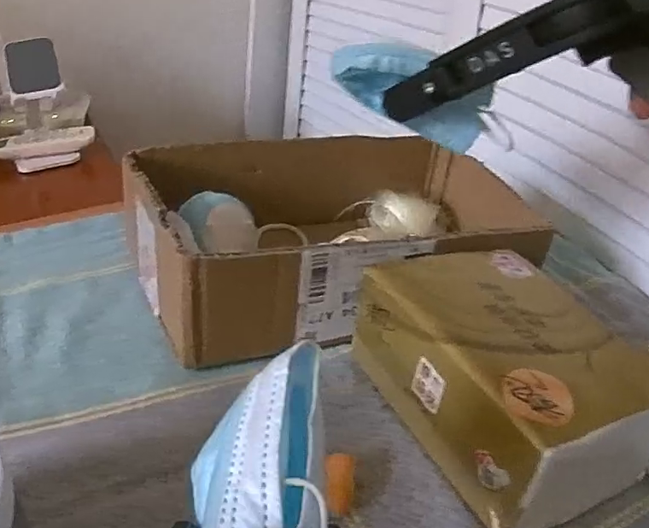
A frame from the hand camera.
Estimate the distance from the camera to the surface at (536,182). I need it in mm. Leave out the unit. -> 559
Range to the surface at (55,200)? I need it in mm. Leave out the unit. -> 607
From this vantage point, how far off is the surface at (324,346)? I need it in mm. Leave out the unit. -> 337
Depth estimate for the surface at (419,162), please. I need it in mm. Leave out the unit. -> 463
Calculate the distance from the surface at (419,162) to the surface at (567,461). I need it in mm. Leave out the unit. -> 288
